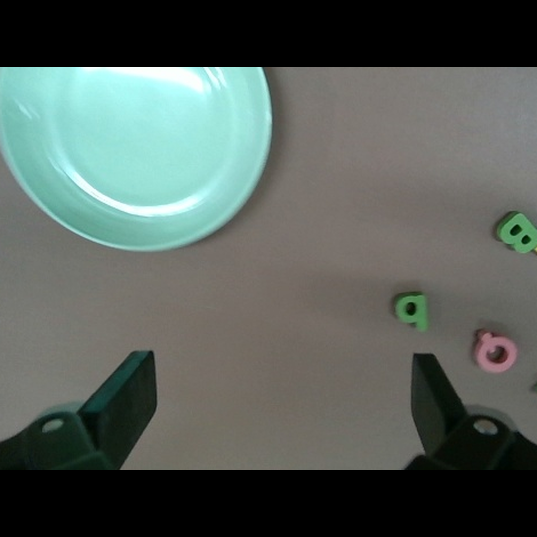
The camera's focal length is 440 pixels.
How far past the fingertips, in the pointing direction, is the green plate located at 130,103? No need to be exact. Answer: Around 18 cm
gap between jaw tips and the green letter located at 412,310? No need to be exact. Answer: Around 23 cm
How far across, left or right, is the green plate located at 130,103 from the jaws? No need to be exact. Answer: Left by 13 cm
